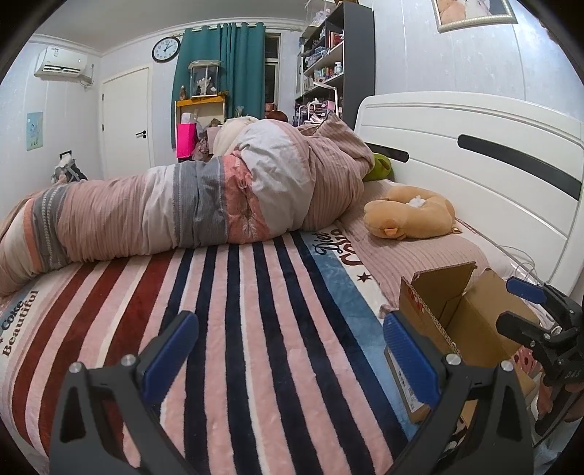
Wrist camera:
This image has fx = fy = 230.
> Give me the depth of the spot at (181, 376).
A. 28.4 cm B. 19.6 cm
A
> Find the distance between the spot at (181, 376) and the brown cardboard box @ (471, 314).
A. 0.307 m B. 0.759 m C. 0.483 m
C
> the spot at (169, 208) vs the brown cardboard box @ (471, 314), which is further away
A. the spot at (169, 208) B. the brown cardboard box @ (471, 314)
A
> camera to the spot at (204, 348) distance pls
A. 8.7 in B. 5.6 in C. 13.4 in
C
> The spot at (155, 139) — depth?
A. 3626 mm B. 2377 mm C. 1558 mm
B
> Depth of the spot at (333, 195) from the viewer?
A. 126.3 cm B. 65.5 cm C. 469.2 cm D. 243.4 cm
B
